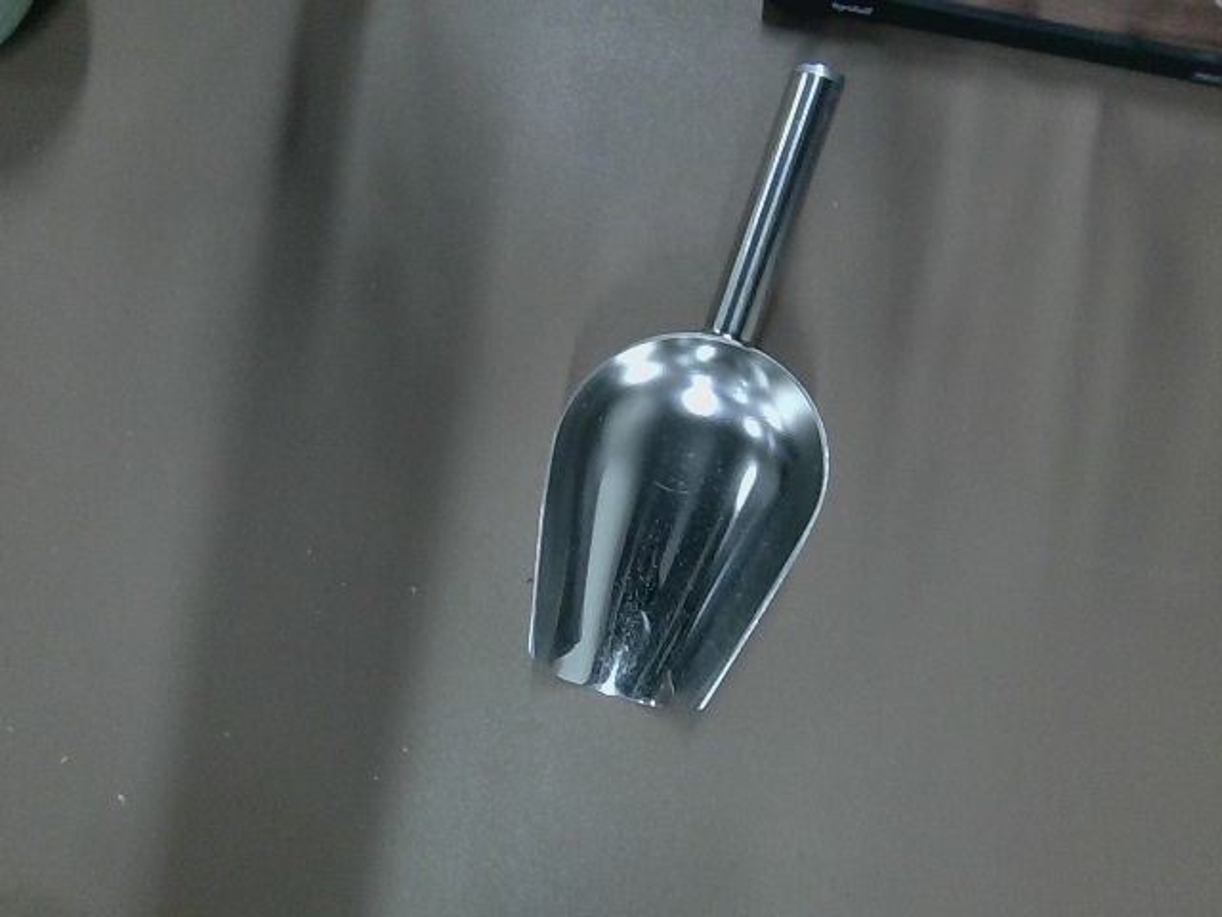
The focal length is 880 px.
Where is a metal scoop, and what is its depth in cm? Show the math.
Location: (678, 535)
Edges: (600, 691), (842, 86)
Size in the image = sqrt((842 - 600)^2 + (691 - 86)^2) = 652 px
Real size ≈ 23.2 cm
Depth = focal length * real size / size in the image = 880 * 23.2 / 652 = 31.3 cm
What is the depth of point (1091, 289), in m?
0.35
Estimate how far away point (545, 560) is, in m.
0.32
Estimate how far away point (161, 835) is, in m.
0.35
